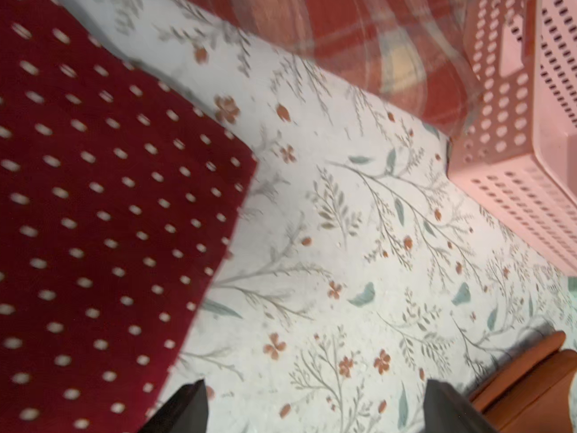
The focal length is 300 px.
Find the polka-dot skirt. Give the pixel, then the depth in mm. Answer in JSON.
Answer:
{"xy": [48, 216], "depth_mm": 127}

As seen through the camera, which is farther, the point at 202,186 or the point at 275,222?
the point at 275,222

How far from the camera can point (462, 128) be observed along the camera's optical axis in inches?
11.00

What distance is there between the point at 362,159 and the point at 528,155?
5.09 inches

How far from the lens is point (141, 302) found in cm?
13.6

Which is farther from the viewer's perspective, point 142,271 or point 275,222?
point 275,222

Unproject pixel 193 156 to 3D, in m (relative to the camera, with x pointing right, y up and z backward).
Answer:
(-0.045, 0.027, -0.151)

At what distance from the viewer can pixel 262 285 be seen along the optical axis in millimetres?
180

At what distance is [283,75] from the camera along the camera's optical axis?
0.688 ft

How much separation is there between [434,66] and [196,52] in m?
0.187

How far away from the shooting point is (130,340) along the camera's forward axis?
131mm

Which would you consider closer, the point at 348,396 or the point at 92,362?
the point at 92,362

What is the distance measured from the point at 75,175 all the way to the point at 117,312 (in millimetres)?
56

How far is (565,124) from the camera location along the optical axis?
0.453 m

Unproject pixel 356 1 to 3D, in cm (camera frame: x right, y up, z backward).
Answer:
(4.7, 13.4, -20.2)

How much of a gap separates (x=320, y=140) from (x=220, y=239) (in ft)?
0.344

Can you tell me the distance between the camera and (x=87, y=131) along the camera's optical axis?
13.6 cm

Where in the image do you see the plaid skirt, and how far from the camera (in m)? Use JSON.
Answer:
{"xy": [370, 33], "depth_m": 0.208}

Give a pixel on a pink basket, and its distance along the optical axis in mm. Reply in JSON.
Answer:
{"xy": [554, 148], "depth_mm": 440}

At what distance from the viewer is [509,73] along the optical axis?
268 millimetres
